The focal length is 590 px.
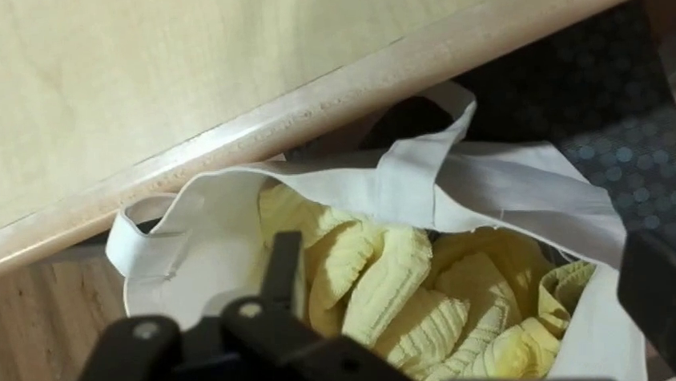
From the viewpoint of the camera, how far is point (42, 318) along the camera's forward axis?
1338 mm

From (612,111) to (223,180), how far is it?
1.306 ft

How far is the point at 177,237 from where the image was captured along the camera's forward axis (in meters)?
0.343

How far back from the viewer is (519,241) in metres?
0.502

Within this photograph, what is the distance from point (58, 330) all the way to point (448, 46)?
128.1cm

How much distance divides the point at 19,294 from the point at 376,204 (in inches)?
51.57

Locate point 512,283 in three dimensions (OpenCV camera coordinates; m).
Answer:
(0.145, 0.078, 0.485)

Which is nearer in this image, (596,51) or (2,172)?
(2,172)

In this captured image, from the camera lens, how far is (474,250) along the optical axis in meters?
0.504

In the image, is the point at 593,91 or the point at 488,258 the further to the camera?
the point at 593,91

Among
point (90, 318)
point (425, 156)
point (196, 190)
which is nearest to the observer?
point (425, 156)

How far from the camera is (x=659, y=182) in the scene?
54.6 centimetres

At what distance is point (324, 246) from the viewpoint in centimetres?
43.4

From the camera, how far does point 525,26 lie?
0.983 feet

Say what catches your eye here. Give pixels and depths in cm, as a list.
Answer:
- white bag [352,189]: 30.7 cm
- cloth [416,308]: 44.1 cm

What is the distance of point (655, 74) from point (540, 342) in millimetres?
290

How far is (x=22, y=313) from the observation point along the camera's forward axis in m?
1.353

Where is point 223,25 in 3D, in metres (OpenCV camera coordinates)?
(-0.068, -0.098, 0.352)
